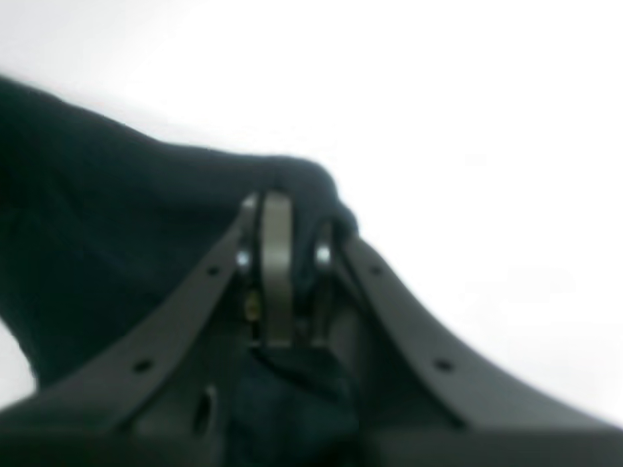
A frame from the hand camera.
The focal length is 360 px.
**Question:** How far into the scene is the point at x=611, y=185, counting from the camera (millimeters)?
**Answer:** 277 millimeters.

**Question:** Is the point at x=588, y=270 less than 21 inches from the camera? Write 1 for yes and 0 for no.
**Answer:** 1

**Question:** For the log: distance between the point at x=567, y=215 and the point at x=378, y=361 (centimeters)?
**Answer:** 27.3 centimeters.

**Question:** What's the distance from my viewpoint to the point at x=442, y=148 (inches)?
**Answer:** 12.1 inches.

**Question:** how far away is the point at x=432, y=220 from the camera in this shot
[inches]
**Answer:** 11.4 inches.

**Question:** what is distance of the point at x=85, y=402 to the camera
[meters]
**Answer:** 0.048 meters.

